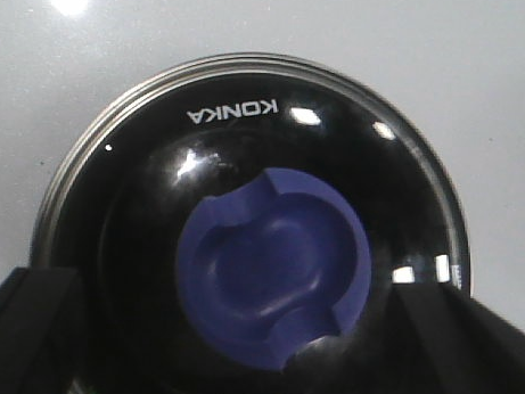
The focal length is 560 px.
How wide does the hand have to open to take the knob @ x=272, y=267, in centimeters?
About 6.1 centimeters.

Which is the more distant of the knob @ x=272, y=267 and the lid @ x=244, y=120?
That's the lid.

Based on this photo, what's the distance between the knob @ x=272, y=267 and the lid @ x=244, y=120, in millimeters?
Just about 65 millimeters.

